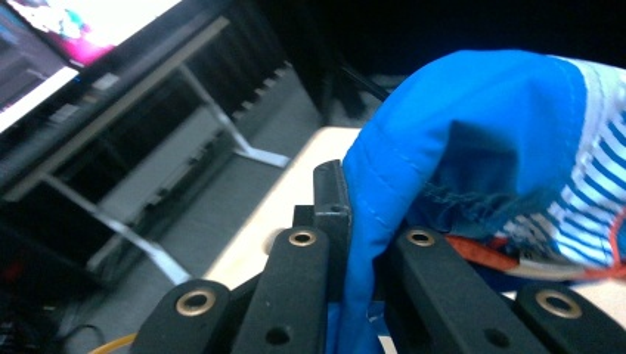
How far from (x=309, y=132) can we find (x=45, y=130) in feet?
3.881

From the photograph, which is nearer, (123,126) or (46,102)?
(46,102)

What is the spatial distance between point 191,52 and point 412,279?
1294mm

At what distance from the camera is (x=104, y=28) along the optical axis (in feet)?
4.191

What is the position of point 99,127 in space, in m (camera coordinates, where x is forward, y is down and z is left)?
(0.973, -0.150, 0.649)

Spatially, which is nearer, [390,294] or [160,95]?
[390,294]

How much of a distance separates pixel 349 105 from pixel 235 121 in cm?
108.2

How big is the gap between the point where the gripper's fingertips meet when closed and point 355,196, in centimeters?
3.3

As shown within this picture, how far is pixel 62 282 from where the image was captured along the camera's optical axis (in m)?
1.469

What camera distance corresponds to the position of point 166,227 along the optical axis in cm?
185.1

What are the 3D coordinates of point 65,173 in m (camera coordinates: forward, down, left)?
(1.572, -0.016, 1.219)

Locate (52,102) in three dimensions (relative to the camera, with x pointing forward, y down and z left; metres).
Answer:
(1.262, -0.295, 1.032)

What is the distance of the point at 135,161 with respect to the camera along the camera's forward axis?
1.766 metres

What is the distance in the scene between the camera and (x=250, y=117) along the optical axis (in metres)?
2.327

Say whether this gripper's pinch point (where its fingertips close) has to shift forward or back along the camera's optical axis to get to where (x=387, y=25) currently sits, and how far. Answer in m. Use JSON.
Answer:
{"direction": "forward", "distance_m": 1.103}

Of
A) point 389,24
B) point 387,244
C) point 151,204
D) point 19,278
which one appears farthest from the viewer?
point 151,204

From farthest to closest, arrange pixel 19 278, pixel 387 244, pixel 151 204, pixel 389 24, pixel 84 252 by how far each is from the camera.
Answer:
pixel 151 204
pixel 84 252
pixel 19 278
pixel 389 24
pixel 387 244

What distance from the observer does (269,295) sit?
56 millimetres

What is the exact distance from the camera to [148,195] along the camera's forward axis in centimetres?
161.5

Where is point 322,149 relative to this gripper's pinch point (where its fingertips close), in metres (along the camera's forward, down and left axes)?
(0.474, -0.056, -0.009)

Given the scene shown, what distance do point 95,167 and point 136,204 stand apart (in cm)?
31.4

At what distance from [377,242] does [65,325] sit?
84.99 inches

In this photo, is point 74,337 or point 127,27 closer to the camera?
point 127,27

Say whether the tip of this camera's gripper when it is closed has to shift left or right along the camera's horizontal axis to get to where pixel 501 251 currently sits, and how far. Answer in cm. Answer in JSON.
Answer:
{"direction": "right", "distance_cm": 4.5}

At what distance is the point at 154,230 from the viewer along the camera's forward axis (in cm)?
188.0

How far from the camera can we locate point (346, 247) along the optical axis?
7.9 centimetres
